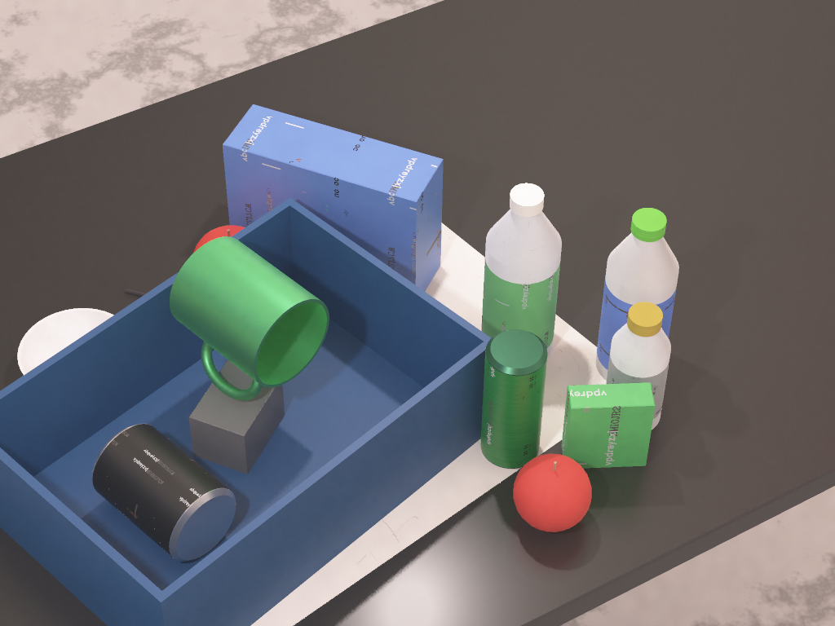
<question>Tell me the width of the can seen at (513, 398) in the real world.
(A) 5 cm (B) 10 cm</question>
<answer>(A) 5 cm</answer>
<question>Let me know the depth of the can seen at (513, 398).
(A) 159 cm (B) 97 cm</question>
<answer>(A) 159 cm</answer>
